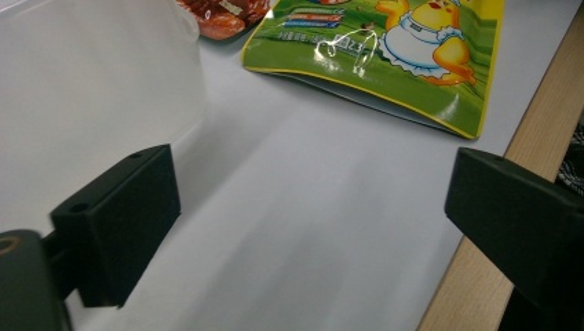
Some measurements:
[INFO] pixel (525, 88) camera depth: 7.5 inches.
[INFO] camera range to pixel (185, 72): 5.7 inches.
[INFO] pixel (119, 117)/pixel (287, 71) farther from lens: Pixel (287, 71).
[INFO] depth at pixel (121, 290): 2.8 inches.
